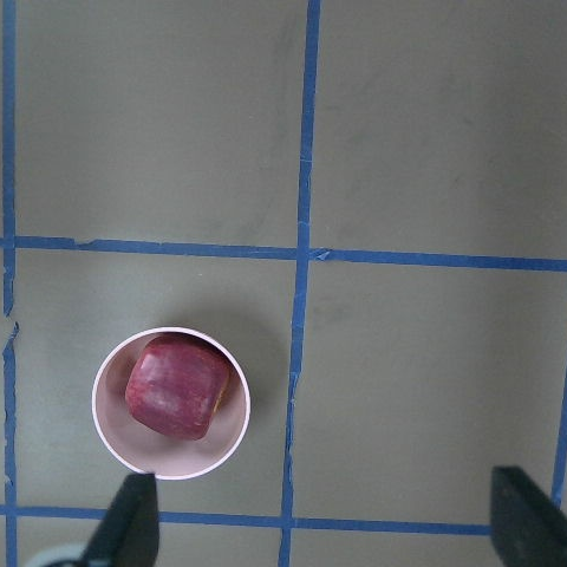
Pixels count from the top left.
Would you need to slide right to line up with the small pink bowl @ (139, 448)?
No.
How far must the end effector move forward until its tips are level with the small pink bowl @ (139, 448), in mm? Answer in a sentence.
Along where the gripper points, the separation between its tips and the small pink bowl @ (139, 448) is 264 mm.
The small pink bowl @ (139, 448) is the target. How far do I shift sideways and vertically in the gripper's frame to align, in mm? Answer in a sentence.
Aligning the claw with the small pink bowl @ (139, 448) in the tool frame takes 125 mm to the left and 99 mm down.
